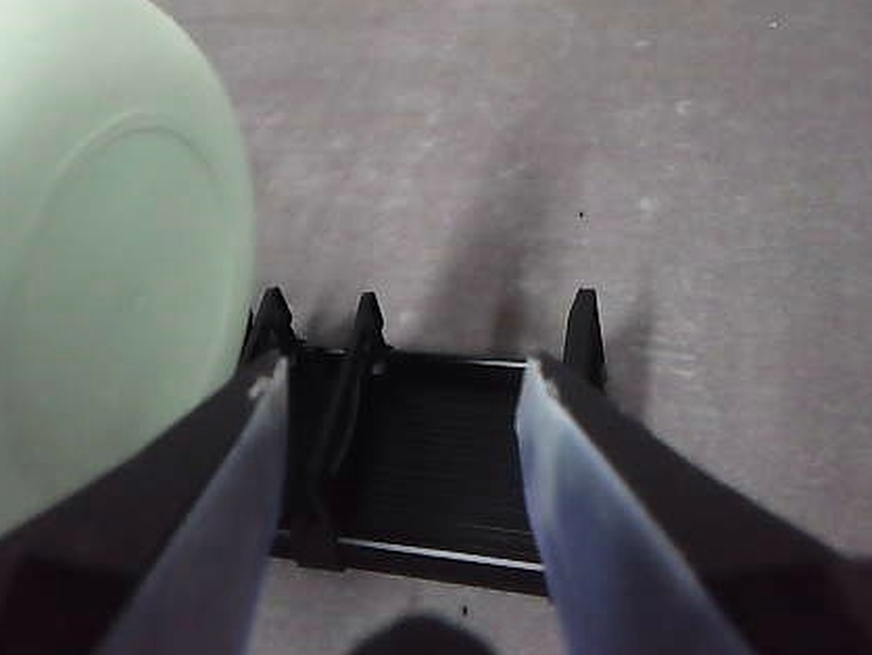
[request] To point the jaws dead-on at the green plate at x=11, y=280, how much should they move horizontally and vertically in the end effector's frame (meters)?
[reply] Left 0.118 meters; down 0.055 meters.
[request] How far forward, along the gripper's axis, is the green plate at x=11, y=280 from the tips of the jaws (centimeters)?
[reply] About 14.0 centimeters.
